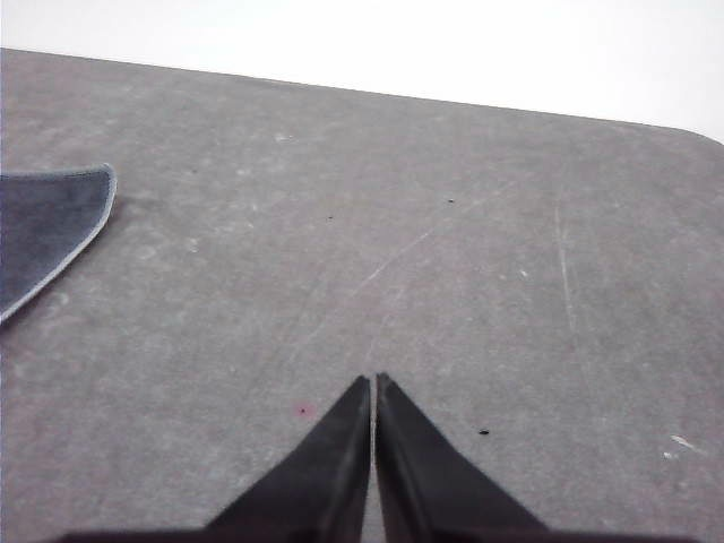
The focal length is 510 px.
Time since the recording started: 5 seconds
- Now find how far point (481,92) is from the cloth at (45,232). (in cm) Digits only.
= 54.3
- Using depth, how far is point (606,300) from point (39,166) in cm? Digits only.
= 45.5
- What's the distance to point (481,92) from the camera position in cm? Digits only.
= 68.7
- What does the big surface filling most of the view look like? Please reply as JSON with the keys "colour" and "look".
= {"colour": "grey", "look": "flat and mottled, with faint scratches and small marks"}
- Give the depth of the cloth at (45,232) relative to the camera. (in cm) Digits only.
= 34.8
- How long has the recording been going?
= 5 seconds
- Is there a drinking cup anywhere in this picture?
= No, there is no cup in view.
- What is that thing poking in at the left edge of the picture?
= It looks like a dark blue cloth with a paler edge.
